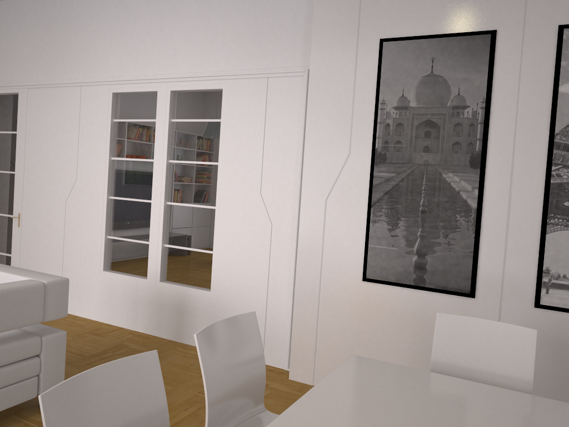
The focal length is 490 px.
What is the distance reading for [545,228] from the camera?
3107 mm

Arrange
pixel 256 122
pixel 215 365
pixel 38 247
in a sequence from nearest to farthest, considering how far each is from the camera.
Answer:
pixel 215 365
pixel 256 122
pixel 38 247

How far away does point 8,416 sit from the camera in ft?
10.1

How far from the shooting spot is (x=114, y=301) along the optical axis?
5.04 metres

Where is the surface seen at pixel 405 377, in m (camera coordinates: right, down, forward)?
(0.55, 0.79, 2.22)

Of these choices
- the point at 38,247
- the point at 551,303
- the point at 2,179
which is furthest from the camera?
the point at 2,179

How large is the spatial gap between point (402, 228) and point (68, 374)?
2.74 meters

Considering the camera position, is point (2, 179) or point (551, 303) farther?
point (2, 179)

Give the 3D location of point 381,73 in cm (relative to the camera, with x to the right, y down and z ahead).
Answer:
(70, -94, 358)

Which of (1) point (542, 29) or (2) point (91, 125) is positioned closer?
(1) point (542, 29)

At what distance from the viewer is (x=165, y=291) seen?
473 cm

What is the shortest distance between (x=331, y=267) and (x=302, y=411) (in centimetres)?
199

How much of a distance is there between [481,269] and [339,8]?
7.12ft

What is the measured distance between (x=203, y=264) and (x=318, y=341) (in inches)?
53.7

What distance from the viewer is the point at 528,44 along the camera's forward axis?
3154 millimetres

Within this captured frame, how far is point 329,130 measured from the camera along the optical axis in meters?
3.78

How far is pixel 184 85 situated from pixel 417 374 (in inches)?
133

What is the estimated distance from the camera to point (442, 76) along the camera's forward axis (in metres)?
3.38

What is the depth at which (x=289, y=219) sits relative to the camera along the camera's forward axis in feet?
13.5

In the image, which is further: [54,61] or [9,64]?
[9,64]

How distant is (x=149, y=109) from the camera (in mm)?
4873

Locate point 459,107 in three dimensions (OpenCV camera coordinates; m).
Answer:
(1.19, -0.65, 3.33)

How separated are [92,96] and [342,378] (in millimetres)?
4206
